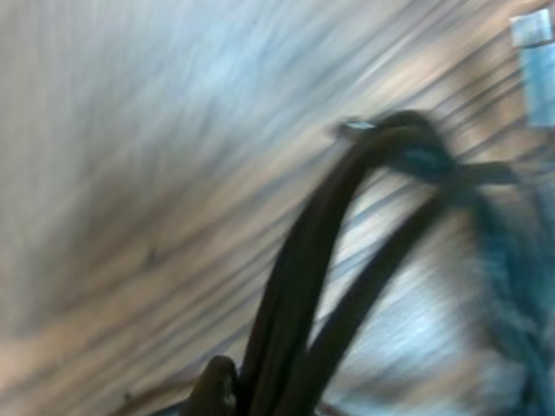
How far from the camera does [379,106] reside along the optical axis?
137mm

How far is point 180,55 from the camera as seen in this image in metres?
0.13

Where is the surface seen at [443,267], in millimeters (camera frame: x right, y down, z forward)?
(46, 16, 143)

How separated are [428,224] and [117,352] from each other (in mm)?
92

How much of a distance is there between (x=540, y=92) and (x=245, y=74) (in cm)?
8.0

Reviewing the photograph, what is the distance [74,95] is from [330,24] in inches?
2.71

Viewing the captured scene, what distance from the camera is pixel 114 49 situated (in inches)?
5.11

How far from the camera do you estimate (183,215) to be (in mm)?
136

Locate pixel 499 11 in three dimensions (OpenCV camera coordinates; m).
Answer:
(0.059, -0.052, 0.137)

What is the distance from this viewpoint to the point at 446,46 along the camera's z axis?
137 millimetres

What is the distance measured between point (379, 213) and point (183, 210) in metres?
0.05

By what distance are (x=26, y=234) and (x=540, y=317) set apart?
0.14 meters

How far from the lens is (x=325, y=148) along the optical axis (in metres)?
0.14

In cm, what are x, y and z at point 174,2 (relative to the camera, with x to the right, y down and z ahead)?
(-2.7, -5.3, 13.0)

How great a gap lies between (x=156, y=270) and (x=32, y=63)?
0.06 m

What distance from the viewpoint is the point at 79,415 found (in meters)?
0.14

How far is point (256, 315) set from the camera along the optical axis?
141 mm

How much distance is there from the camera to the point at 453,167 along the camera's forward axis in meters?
0.14
